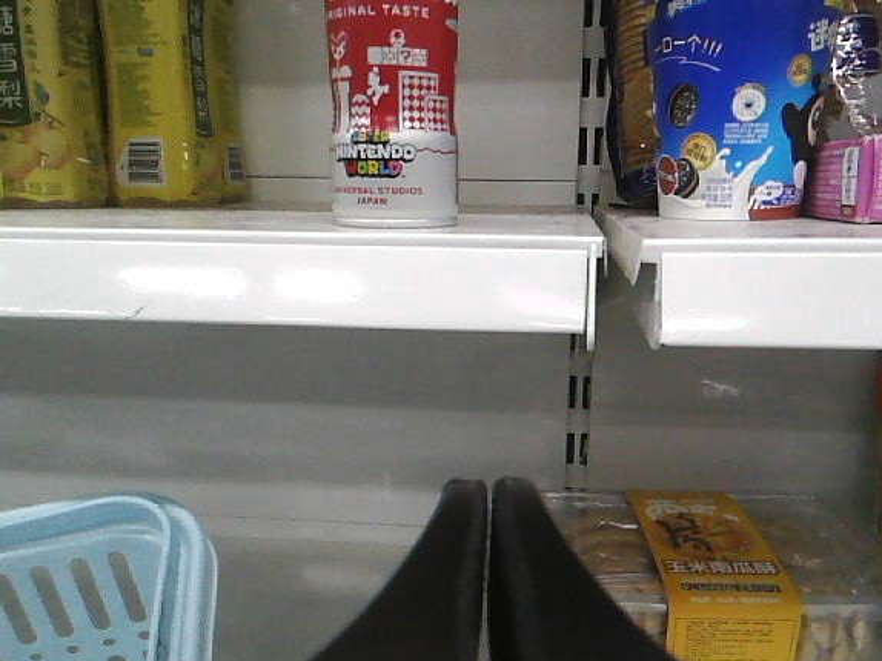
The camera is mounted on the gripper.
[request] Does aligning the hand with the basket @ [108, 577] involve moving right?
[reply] no
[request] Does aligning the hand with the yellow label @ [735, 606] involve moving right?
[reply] yes
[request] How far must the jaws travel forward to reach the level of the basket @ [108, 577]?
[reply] I'd say 191 millimeters.
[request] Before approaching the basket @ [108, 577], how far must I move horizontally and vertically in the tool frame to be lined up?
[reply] The sideways and vertical offset from the gripper's axis to the basket @ [108, 577] is 175 millimeters left and 156 millimeters down.
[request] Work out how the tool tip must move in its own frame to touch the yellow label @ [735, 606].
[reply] It's 134 millimeters right, 212 millimeters down and 234 millimeters forward.
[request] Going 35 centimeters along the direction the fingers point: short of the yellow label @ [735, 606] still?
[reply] no
